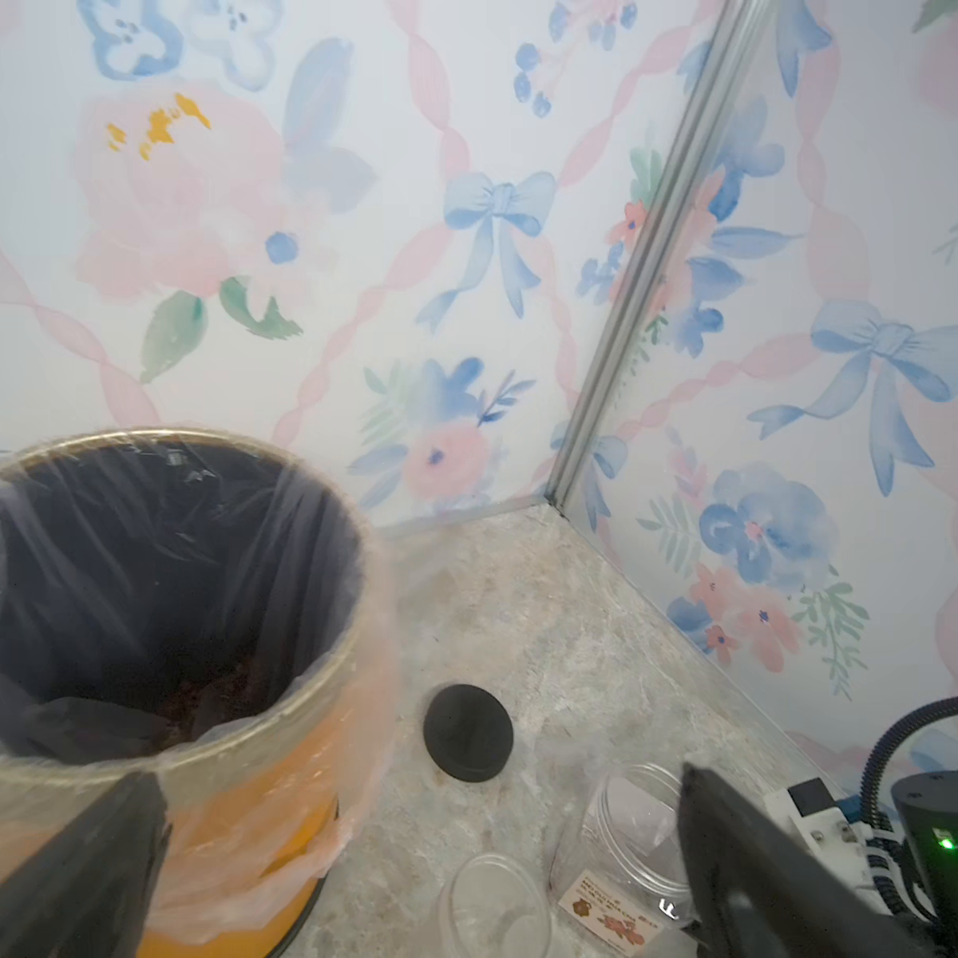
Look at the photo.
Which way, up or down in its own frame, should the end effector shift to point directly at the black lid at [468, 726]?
down
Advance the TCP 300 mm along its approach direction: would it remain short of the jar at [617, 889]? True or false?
false
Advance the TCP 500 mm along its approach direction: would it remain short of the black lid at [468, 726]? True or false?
false
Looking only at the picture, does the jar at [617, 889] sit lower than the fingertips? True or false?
true
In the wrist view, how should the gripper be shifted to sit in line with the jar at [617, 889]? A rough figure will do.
145 mm right / 340 mm down
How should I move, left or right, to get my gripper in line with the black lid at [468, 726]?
right
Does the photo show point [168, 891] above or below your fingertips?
below
